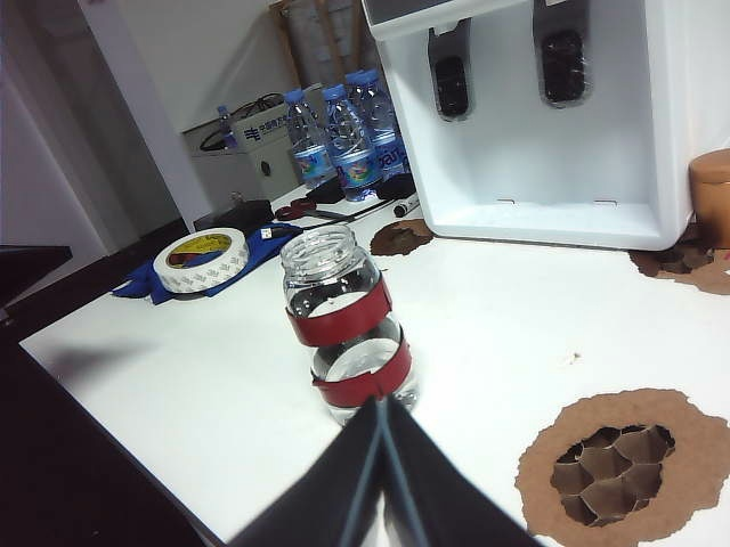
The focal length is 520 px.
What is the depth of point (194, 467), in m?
0.366
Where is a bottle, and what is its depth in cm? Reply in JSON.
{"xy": [350, 147], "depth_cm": 74.4}
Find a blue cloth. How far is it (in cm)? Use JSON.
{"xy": [143, 279], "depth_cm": 73.9}
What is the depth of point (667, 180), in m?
0.386
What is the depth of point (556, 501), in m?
0.249
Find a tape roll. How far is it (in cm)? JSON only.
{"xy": [180, 279], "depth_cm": 61.8}
